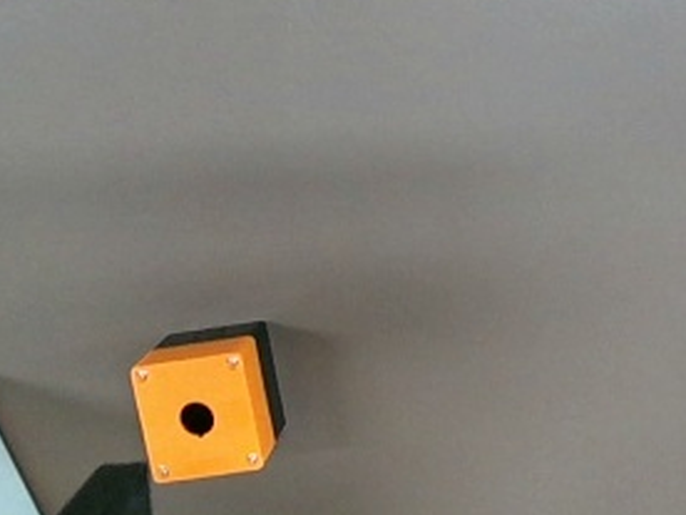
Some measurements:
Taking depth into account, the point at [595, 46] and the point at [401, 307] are twenty-two centimetres apart.
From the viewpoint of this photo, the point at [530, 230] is sixty-four centimetres away.
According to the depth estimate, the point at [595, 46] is sixty centimetres from the camera.
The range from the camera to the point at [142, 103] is sixty-seven centimetres.
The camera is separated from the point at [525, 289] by sixty-five centimetres.
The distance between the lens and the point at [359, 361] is sixty-nine centimetres.
